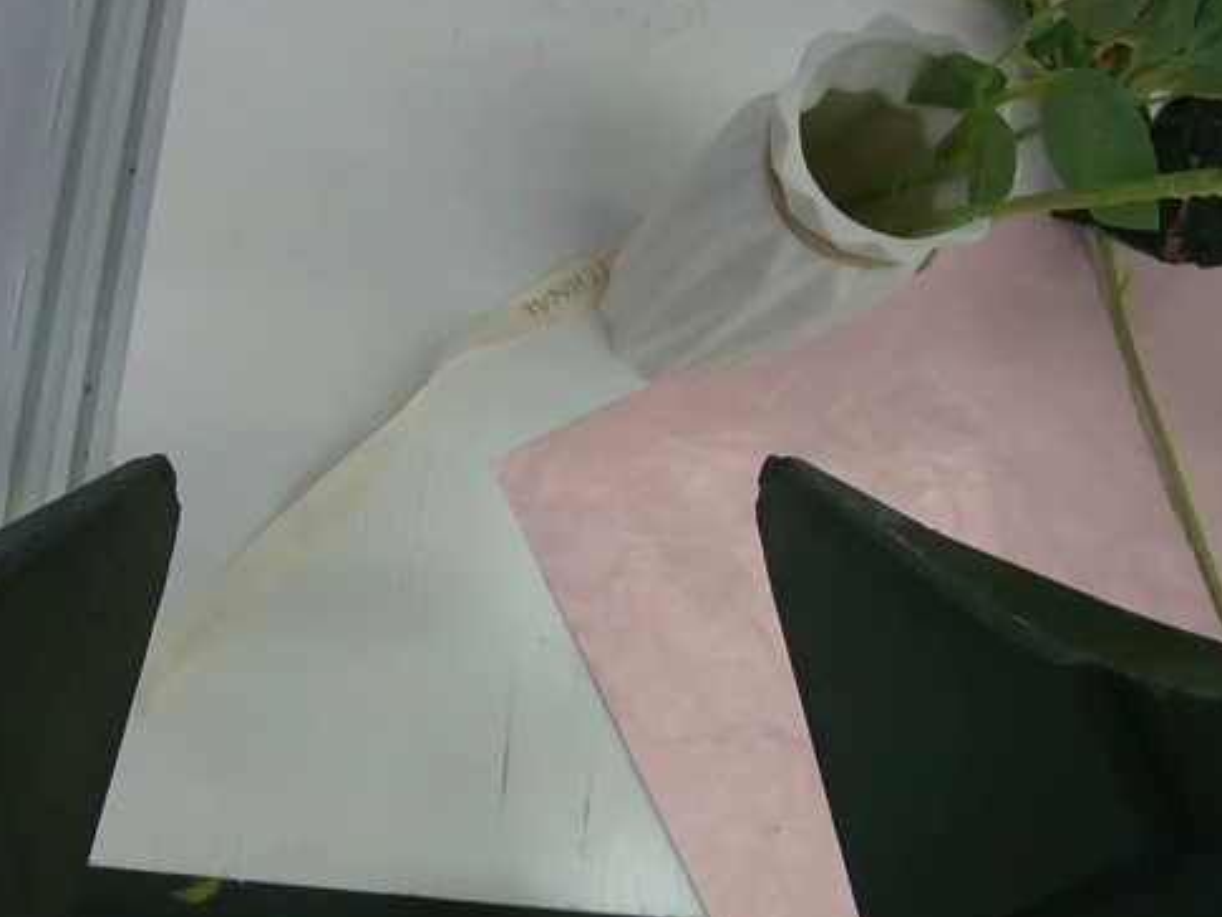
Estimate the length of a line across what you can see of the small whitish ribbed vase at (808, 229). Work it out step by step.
Real size ≈ 7.2 cm
Edges: (735, 118), (861, 310)
Size in pixels = √((861 − 735)² + (310 − 118)²) = 230 px
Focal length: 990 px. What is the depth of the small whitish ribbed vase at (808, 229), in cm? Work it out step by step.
Distance = focal length × real size / size in pixels = 990 × 7.2 / 230 = 31.0 cm
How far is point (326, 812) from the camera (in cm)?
46.0
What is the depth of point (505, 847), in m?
0.46
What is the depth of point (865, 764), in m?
0.11
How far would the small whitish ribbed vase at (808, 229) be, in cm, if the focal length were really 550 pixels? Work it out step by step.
Distance = focal length × real size / size in pixels = 550 × 7.2 / 230 = 17.2 cm
